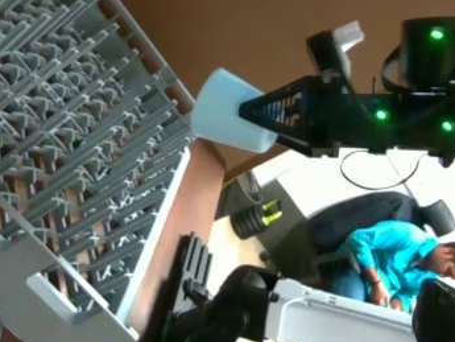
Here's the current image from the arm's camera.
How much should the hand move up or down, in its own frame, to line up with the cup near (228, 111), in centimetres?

The gripper should go 8.5 centimetres down.

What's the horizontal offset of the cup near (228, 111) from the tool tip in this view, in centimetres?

Maybe 2.0 centimetres to the right.

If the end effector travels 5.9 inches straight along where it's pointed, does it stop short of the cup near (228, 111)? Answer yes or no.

yes

